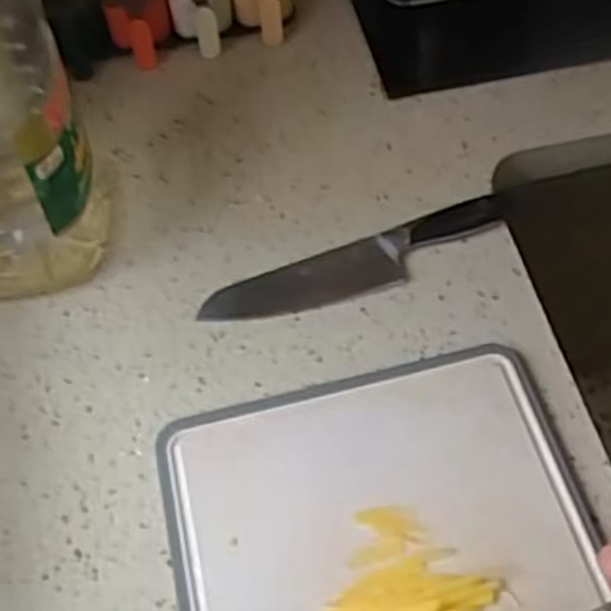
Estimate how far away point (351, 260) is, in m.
0.730
